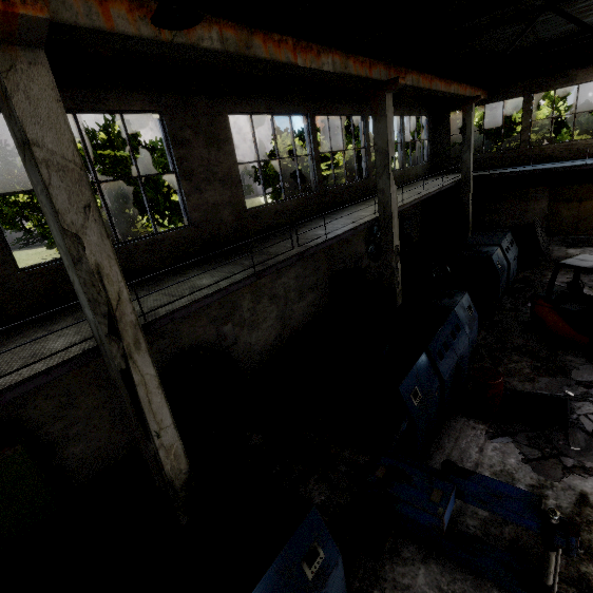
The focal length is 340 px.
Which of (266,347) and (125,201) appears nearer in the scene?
(266,347)

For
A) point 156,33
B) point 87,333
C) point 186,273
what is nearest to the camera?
point 156,33

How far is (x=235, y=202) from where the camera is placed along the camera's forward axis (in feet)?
31.5

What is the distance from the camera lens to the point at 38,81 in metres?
3.56

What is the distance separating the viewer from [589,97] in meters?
52.2

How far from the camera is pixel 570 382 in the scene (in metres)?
8.37

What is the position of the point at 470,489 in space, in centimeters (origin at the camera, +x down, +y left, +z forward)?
(258, -233, 455)

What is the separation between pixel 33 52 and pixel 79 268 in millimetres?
2296

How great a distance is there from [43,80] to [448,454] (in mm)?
8760

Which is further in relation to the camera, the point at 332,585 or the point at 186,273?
the point at 186,273

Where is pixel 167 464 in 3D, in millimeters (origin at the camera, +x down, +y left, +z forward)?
(2640, 2036, 5318)

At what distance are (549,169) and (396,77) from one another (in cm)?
1204

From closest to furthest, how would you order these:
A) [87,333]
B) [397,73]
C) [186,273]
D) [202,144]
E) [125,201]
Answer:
[87,333] → [186,273] → [202,144] → [397,73] → [125,201]

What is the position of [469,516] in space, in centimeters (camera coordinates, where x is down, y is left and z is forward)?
(374, -294, 579)

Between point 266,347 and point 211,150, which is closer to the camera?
point 211,150

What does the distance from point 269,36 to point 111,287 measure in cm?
517

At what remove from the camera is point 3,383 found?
4.13 m

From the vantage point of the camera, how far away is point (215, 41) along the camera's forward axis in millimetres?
5157

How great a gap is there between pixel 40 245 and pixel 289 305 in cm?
6740

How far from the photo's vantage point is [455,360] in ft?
26.6

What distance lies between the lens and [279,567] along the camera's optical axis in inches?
156

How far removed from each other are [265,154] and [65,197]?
2102cm

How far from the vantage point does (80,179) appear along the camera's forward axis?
3967 mm
